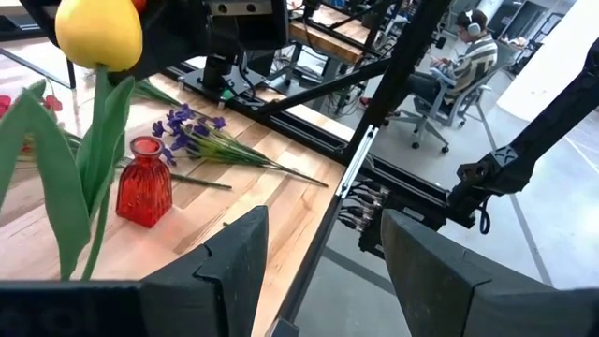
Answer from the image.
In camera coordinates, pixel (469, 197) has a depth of 59.2cm.
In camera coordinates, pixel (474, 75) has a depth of 250.6cm.
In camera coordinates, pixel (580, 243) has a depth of 256.7cm.
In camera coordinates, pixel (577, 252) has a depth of 244.4cm.
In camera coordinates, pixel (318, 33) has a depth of 152.6cm.
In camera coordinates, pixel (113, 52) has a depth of 15.9cm.
